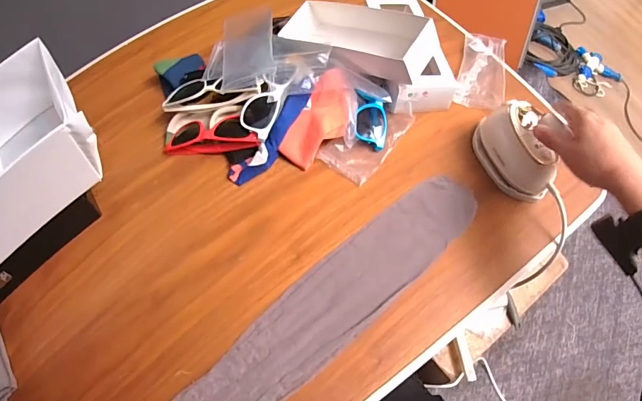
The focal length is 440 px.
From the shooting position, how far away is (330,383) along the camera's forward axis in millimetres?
438

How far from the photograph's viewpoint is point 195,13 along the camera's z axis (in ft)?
2.46

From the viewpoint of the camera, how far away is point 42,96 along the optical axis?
1.692 ft

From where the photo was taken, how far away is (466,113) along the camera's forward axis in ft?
2.06

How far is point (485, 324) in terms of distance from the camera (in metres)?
0.94

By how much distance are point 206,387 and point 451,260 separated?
0.33 metres

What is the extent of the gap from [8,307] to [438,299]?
0.58m

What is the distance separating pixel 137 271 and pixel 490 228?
0.45 m

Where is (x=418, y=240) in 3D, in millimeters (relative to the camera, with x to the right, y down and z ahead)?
(119, 48, 525)

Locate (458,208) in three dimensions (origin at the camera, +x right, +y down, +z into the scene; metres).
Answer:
(0.177, 0.007, 0.546)

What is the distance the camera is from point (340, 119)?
1.862 ft

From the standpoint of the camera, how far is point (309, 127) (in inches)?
22.50

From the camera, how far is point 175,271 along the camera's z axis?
0.50 meters

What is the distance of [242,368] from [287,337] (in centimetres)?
6.1

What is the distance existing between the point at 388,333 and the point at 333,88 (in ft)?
1.07

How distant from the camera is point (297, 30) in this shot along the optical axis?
628mm

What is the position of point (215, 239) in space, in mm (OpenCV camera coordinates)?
(-129, 44, 524)
